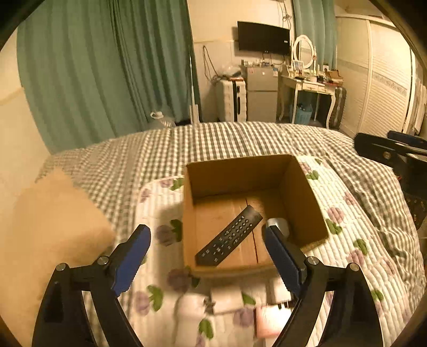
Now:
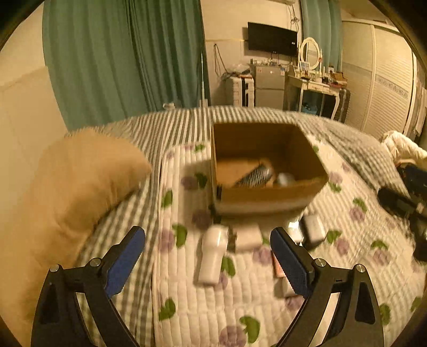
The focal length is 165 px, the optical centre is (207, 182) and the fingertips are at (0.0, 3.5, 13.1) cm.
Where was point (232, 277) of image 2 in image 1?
[210, 340]
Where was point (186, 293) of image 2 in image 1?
out of view
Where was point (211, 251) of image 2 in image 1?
[187, 321]
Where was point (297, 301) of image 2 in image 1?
out of view
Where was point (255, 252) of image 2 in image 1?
[236, 313]
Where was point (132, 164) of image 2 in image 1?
[91, 240]
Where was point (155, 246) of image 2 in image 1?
[132, 309]
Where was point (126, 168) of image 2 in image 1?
[85, 245]
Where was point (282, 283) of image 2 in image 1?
[262, 343]
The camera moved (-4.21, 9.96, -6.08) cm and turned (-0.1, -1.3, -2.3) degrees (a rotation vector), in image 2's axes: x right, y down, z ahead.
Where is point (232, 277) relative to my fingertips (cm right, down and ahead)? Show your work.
Match in image 1: (210, 340)
Lens distortion: too large to triangulate
Depth ≈ 23.6 cm
Right of the camera ≈ 4.1 cm
Down from the camera ≈ 15.5 cm
From the fingertips = (right, down, depth) - fingertips = (4.1, 15.5, 23.6) - (0.0, 3.5, 13.1) = (4.1, 12.0, 10.5) cm
Between the fingers? no
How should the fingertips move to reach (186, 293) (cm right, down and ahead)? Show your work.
Match in image 1: out of view, so can't triangulate
Depth ≈ 21.5 cm
Right of the camera ≈ -3.3 cm
Down from the camera ≈ 17.3 cm
From the fingertips = (right, down, depth) - fingertips = (-3.3, 17.3, 21.5) - (0.0, 3.5, 13.1) = (-3.3, 13.8, 8.4) cm
Between the fingers? no
